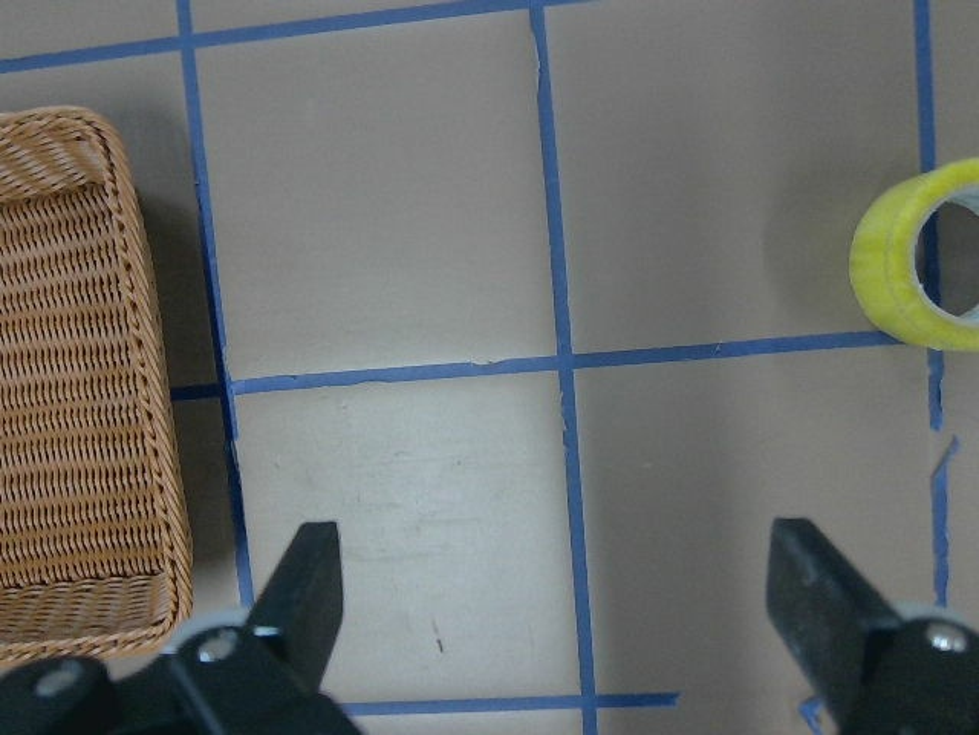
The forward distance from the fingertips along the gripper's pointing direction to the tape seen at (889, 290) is 11 in.
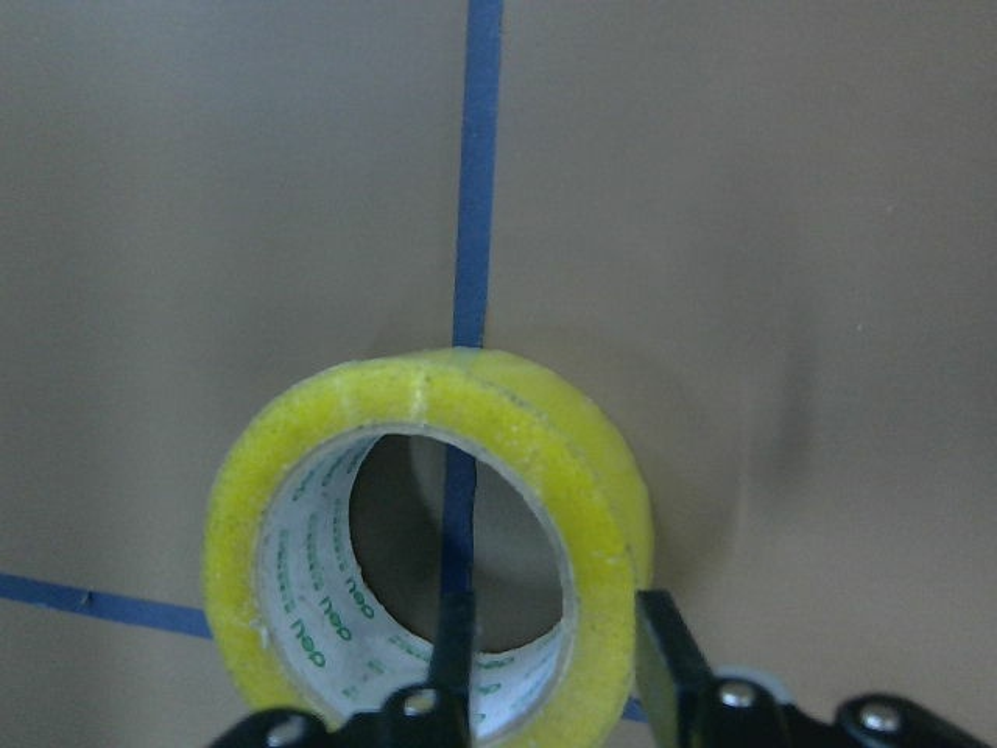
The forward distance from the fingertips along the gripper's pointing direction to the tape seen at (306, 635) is 1 in.
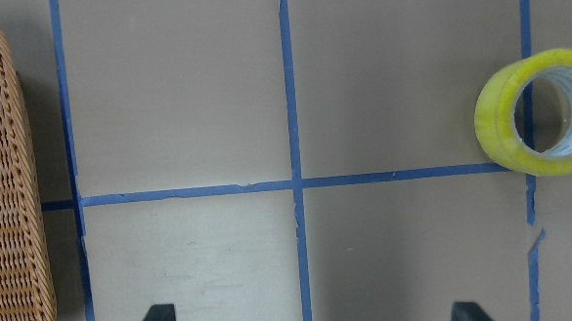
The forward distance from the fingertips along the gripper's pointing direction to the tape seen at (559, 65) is 11 in.
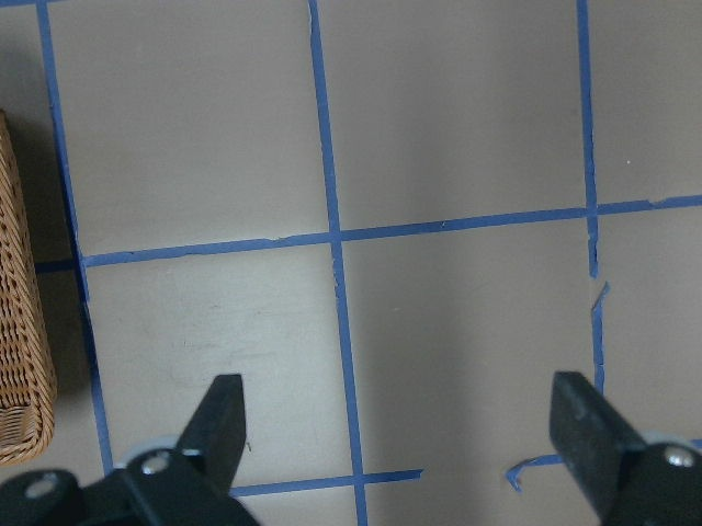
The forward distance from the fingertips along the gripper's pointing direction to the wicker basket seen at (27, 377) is 10 in.
